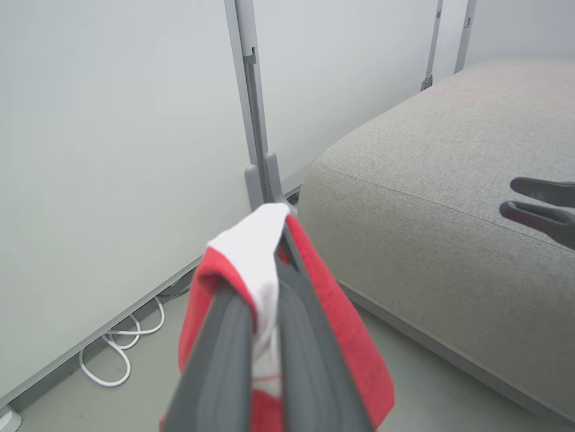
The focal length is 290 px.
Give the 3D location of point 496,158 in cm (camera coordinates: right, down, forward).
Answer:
(29.5, -8.2, 41.9)

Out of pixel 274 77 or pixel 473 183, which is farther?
pixel 274 77

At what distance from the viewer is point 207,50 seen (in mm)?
549

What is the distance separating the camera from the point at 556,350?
1.107ft

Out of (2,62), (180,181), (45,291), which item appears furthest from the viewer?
(180,181)

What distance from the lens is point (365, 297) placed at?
547 mm

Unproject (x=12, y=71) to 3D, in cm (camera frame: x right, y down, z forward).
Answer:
(-36.8, -19.4, 35.0)

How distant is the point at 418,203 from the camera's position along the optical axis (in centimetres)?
41.2

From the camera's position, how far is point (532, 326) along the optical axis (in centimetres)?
34.7

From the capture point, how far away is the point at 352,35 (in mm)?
875

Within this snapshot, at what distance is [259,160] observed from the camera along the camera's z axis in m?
0.788

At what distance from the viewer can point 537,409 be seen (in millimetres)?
405

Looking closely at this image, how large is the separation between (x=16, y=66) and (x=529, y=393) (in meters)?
0.810

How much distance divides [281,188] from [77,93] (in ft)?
1.834

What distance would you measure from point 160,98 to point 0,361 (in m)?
0.535

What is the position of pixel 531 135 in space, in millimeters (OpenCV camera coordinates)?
(376, -124, 454)

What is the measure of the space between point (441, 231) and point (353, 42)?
743 mm

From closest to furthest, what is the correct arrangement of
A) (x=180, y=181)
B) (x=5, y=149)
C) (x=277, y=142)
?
(x=5, y=149), (x=180, y=181), (x=277, y=142)

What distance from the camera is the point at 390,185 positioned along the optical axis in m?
0.442

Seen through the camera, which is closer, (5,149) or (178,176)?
(5,149)

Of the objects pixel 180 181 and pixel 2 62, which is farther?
pixel 180 181

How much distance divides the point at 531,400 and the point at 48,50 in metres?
0.822

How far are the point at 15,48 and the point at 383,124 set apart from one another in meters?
0.601
